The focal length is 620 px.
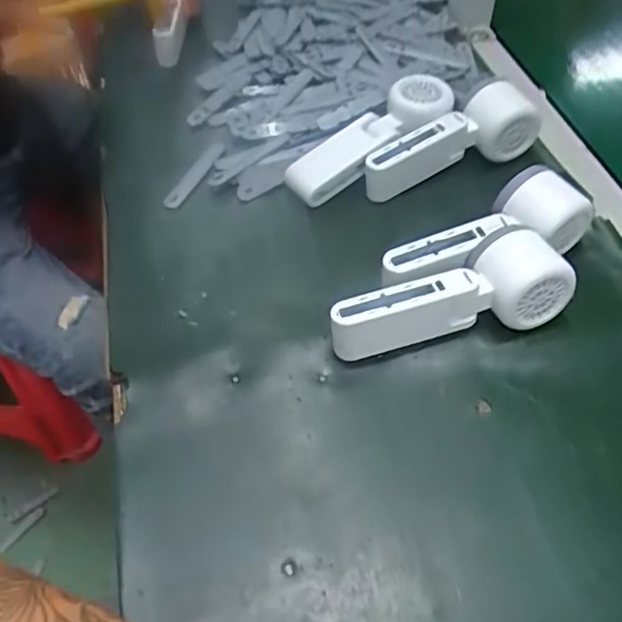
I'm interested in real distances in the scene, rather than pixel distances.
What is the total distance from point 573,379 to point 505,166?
245mm

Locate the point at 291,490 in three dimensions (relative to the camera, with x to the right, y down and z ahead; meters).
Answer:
(-0.012, 0.110, 0.379)

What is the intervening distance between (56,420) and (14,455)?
13.6 cm

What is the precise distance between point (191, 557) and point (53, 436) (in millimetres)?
867

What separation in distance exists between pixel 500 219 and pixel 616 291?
102mm

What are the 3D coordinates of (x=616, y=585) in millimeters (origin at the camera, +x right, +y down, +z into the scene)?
(170, 152, 345)

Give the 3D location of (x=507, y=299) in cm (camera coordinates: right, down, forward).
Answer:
(13.3, -0.8, 42.1)

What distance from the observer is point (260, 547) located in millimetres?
361

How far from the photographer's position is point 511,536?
1.166ft

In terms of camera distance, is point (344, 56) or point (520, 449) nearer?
point (520, 449)

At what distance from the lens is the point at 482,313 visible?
0.439 m

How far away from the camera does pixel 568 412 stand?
40.9 centimetres

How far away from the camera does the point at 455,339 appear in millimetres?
440

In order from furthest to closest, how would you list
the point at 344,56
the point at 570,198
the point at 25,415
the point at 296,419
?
the point at 25,415 > the point at 344,56 > the point at 570,198 > the point at 296,419

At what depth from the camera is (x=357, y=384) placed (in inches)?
16.80

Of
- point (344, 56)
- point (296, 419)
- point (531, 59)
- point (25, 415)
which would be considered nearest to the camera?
point (296, 419)

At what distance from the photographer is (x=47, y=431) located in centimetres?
112.3

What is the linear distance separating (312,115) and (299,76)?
0.074m

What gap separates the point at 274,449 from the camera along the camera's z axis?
39.4cm

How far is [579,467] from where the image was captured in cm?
38.4

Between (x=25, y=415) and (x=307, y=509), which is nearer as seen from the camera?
(x=307, y=509)

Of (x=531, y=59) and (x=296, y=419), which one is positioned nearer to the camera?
(x=296, y=419)

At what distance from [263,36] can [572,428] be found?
1.951 feet
